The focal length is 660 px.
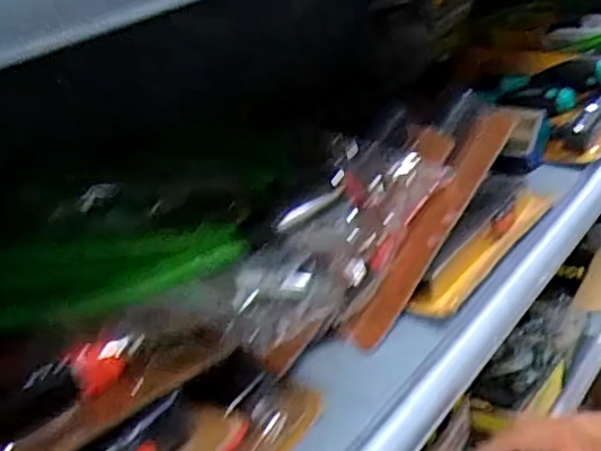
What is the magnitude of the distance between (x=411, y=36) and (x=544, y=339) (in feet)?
1.448

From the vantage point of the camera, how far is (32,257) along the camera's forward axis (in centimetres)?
36.8

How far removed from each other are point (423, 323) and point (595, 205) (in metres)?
0.246

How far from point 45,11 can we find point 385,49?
29.56 inches

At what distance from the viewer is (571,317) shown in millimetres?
726

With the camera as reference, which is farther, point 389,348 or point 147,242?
point 389,348

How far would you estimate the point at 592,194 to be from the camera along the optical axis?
58.1cm

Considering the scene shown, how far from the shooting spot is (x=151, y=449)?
32.8cm

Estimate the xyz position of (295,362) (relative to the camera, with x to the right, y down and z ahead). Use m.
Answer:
(-0.003, 0.089, 0.431)

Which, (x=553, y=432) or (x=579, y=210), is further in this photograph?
(x=579, y=210)

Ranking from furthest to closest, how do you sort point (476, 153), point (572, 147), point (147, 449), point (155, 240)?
point (572, 147) → point (476, 153) → point (155, 240) → point (147, 449)

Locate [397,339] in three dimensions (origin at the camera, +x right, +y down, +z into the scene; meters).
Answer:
(0.066, 0.078, 0.446)

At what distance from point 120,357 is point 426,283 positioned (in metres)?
0.218

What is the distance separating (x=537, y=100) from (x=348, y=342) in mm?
328

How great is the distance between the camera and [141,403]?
33.3 centimetres

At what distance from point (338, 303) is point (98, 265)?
0.459ft

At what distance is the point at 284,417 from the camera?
404 mm

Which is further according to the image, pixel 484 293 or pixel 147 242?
pixel 484 293

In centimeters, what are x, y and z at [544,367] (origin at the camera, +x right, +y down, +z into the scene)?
(26.9, 15.6, 71.5)

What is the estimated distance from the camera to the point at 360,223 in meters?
0.376

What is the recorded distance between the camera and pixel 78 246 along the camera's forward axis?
37.3 centimetres

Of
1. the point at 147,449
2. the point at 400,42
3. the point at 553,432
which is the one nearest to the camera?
the point at 147,449

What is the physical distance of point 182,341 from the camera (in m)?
0.366
